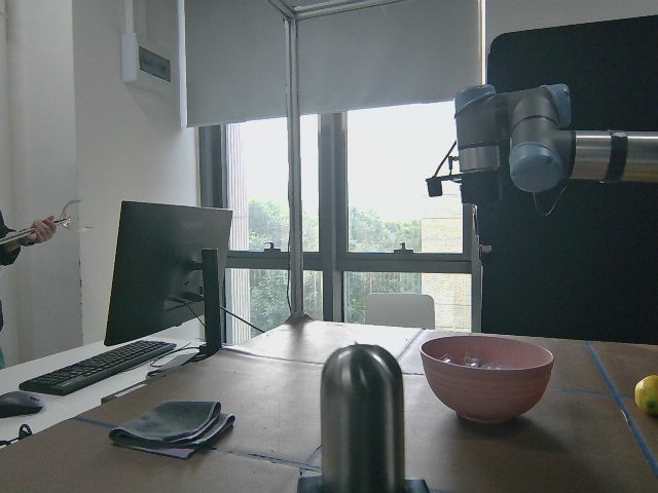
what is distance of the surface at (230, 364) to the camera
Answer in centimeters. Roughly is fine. 102 cm
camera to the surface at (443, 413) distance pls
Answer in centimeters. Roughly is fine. 74 cm
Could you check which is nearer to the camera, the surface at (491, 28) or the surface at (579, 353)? the surface at (579, 353)
